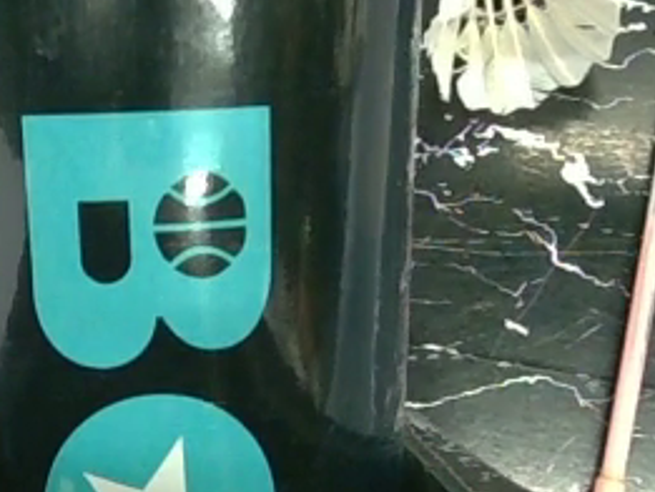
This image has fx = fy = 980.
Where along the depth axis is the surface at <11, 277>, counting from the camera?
Approximately 9.0 centimeters.
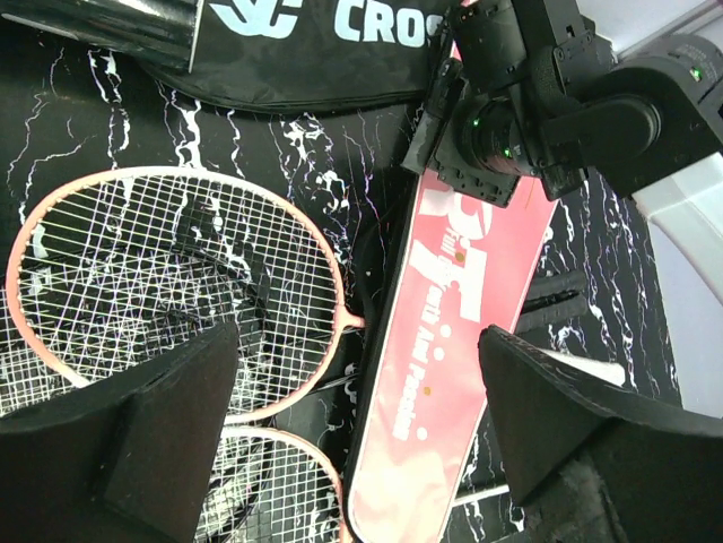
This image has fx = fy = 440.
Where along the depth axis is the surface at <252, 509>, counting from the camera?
Approximately 34.2 centimeters.
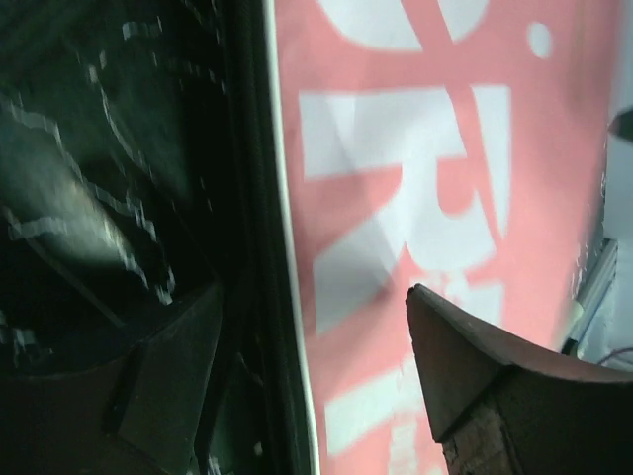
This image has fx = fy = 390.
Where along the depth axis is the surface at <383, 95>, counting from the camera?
Approximately 14.7 centimeters.
